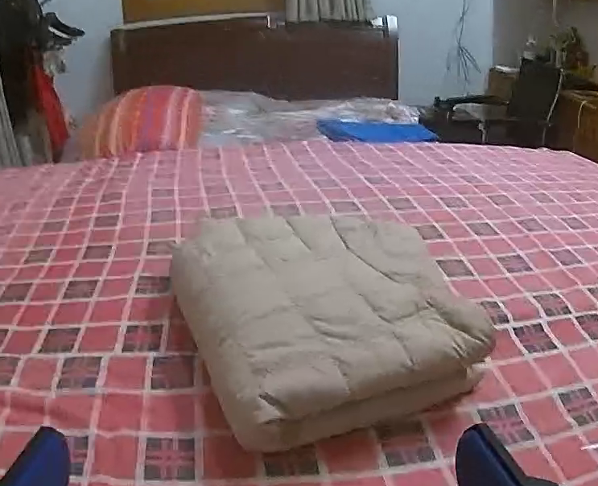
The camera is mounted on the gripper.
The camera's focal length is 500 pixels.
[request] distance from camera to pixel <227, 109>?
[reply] 2799 mm.
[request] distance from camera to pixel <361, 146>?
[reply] 1095 mm.
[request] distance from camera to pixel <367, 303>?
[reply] 396 mm.
